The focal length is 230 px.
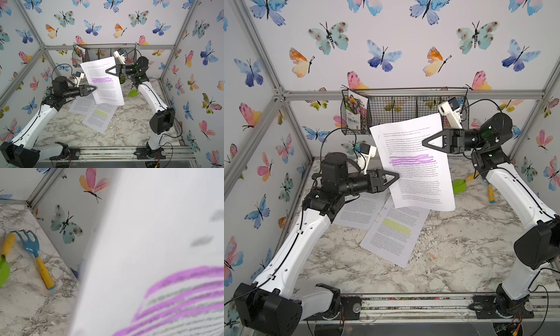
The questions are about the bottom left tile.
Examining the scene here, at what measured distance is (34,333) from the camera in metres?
0.532

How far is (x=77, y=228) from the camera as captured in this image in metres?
0.874

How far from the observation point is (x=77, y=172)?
84.6 cm

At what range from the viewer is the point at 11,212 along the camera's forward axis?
2.447 ft

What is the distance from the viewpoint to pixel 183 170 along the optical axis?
0.044 meters

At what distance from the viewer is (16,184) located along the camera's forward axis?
0.775 metres

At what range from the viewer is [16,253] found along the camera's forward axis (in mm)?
643

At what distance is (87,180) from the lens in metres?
0.838

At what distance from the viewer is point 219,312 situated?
10.8 cm

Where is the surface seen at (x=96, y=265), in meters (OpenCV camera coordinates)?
(-0.003, 0.003, 0.045)
